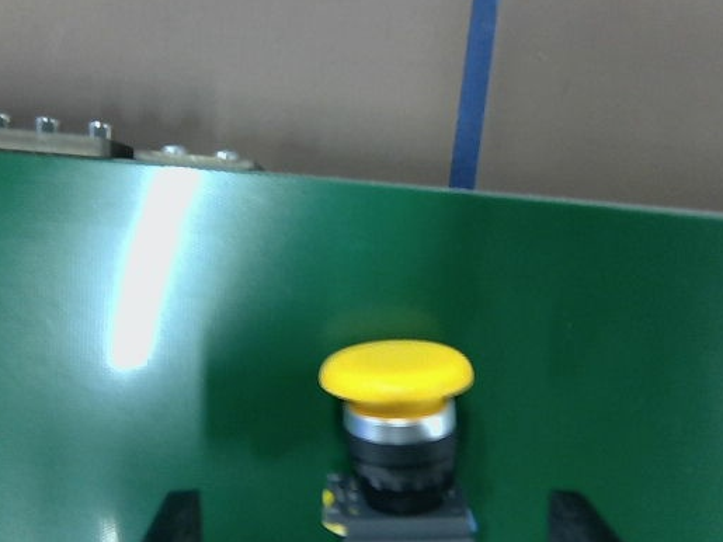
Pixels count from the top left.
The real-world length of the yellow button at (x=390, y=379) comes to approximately 4.3 centimetres.
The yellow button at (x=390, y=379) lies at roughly 17.3 centimetres from the camera.
